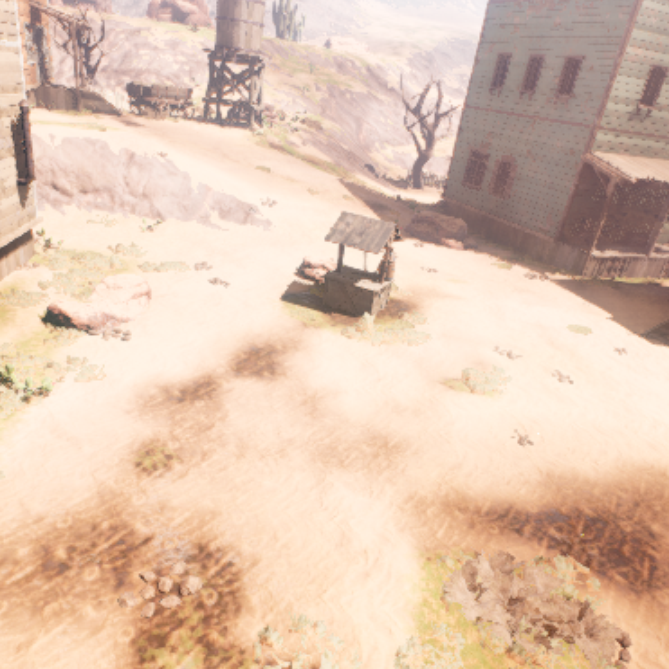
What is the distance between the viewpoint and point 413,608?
647 centimetres

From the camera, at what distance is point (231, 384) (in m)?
10.9

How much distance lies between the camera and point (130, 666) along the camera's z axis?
206 inches

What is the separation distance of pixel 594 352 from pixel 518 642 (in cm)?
1057

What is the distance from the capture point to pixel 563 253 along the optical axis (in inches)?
929

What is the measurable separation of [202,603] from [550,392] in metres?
9.14

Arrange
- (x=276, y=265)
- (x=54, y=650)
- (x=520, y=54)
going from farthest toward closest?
(x=520, y=54) > (x=276, y=265) > (x=54, y=650)

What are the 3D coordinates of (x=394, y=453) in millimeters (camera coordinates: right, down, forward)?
(976, 2014, 9479)

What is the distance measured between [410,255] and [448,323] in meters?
7.42

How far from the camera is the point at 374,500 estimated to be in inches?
325

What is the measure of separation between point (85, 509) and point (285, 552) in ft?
8.86

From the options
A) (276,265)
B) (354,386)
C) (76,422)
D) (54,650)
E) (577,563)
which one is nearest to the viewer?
(54,650)

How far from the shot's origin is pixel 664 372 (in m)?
14.8

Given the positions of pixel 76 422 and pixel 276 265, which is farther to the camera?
pixel 276 265

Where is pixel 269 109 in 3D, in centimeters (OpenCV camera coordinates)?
(-416, -1372, 3803)

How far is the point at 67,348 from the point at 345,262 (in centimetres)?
1093

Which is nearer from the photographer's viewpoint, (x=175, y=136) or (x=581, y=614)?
(x=581, y=614)

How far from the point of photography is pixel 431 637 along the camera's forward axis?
240 inches

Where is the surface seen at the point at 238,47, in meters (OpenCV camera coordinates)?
(-5.10, -14.69, 32.27)

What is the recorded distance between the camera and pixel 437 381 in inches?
483

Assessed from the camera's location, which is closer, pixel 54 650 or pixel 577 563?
pixel 54 650

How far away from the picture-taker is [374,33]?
74.8m

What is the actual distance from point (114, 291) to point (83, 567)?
884cm
